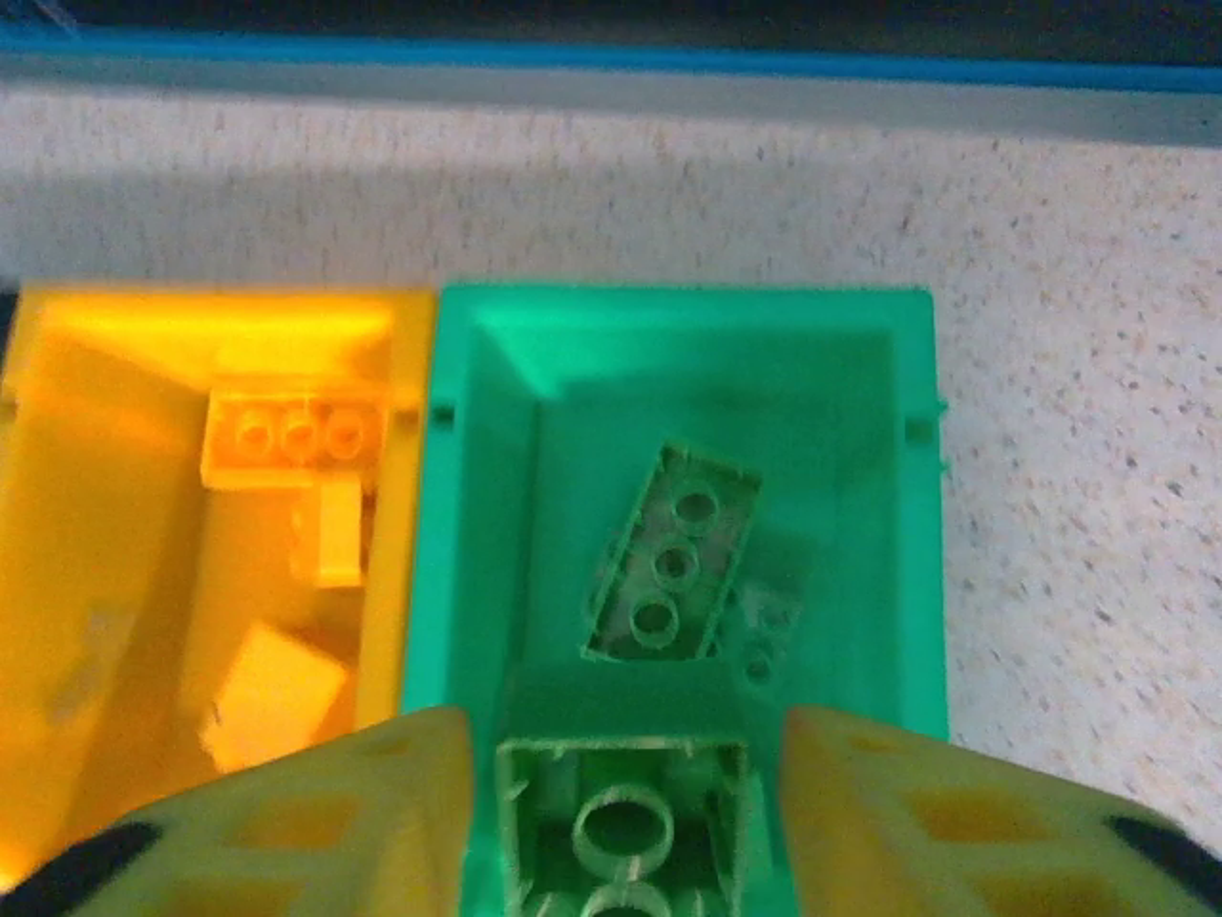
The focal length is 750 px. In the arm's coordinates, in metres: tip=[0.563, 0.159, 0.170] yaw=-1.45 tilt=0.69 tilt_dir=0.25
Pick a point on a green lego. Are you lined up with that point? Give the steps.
Green lego: at (621, 812)
Going straight down, the gripper lands at: (624, 743)
Offset right in the picture: about 0.000 m
Offset up in the picture: about -0.008 m
Picture right, in the arm's axes = (cos(yaw), sin(yaw)) = (cos(-1.45), sin(-1.45)) = (0.121, -0.993)
Picture up, in the arm's axes = (-sin(yaw), cos(yaw)) = (0.993, 0.121)
Move = offset right * picture right + offset up * picture up = 0.000 * (0.121, -0.993) + (-0.008) * (0.993, 0.121) = (-0.008, -0.001) m
Target = tip + move = (0.563, 0.159) + (-0.008, -0.001) = (0.555, 0.158) m
Distance to move = sqrt((-0.008)^2 + (-0.001)^2) = 0.008 m
Lined up (within 0.02 m)? 0.008 < 0.02, so yes
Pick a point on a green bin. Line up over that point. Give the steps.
Green bin: at (860, 575)
Going straight down, the gripper lands at: (624, 743)
Offset right in the picture: about 0.052 m
Offset up in the picture: about 0.029 m
Picture right, in the arm's axes = (cos(yaw), sin(yaw)) = (cos(-1.45), sin(-1.45)) = (0.121, -0.993)
Picture up, in the arm's axes = (-sin(yaw), cos(yaw)) = (0.993, 0.121)
Move = offset right * picture right + offset up * picture up = 0.052 * (0.121, -0.993) + 0.029 * (0.993, 0.121) = (0.035, -0.048) m
Target = tip + move = (0.563, 0.159) + (0.035, -0.048) = (0.598, 0.111) m
Distance to move = sqrt(0.035^2 + (-0.048)^2) = 0.059 m
Lined up to begin with (within 0.02 m)? 0.059 >= 0.02, so no
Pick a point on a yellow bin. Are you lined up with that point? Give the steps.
Yellow bin: at (77, 575)
Going straight down, the gripper lands at: (624, 743)
Offset right in the picture: about -0.169 m
Offset up in the picture: about 0.032 m
Picture right, in the arm's axes = (cos(yaw), sin(yaw)) = (cos(-1.45), sin(-1.45)) = (0.121, -0.993)
Picture up, in the arm's axes = (-sin(yaw), cos(yaw)) = (0.993, 0.121)
Move = offset right * picture right + offset up * picture up = -0.169 * (0.121, -0.993) + 0.032 * (0.993, 0.121) = (0.011, 0.172) m
Target = tip + move = (0.563, 0.159) + (0.011, 0.172) = (0.574, 0.331) m
Distance to move = sqrt(0.011^2 + 0.172^2) = 0.172 m
Lined up (within 0.02 m)? 0.172 >= 0.02, so no
